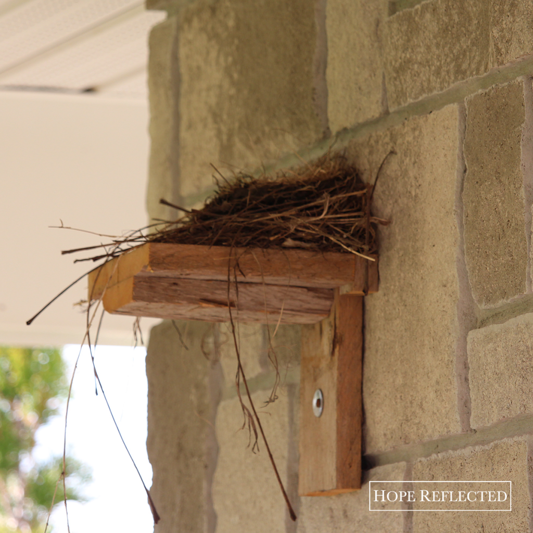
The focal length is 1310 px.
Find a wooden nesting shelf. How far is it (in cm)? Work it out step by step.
Position in the image: (265, 302)
Endpoints: (152, 242), (361, 400)
Apparent size = sqrt((361 - 152)^2 + (400 - 242)^2) = 262 px
Actual size ≈ 23.0 cm
Distance from the camera = focal length * actual size / apparent size = 1310 * 23.0 / 262 = 115.0 cm
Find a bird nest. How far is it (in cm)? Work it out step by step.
Position in the image: (274, 214)
Endpoints: (66, 251), (370, 200)
Apparent size = sqrt((370 - 66)^2 + (251 - 200)^2) = 308 px
Actual size ≈ 27.3 cm
Distance from the camera = focal length * actual size / apparent size = 1310 * 27.3 / 308 = 116.1 cm
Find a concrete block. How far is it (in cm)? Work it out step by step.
Position in the image: (414, 284)
Endpoints: (408, 441), (416, 118)
Apparent size = sqrt((416 - 408)^2 + (441 - 118)^2) = 323 px
Actual size ≈ 27.6 cm
Distance from the camera = focal length * actual size / apparent size = 1310 * 27.6 / 323 = 111.9 cm
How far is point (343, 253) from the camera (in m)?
1.147
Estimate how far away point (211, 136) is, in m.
1.442
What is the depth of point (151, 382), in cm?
147.2
